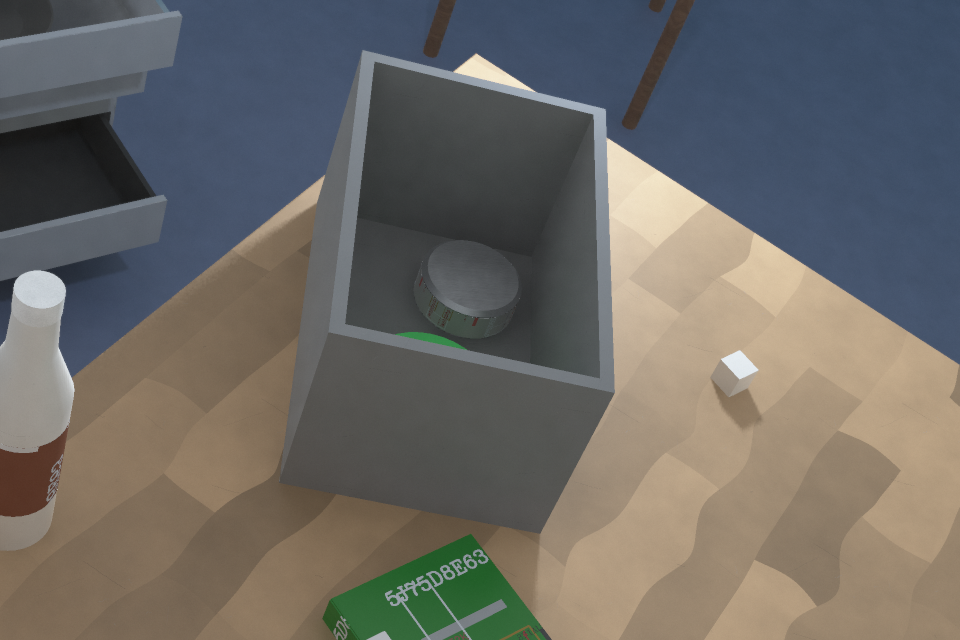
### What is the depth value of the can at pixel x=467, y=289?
1.40 metres.

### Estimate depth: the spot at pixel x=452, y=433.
1.22 metres.

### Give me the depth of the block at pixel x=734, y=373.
1.44 metres.

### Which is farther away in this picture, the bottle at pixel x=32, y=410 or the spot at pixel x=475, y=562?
The spot at pixel x=475, y=562.

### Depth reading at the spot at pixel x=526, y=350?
1.42 metres.

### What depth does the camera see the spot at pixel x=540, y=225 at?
1.47 metres.

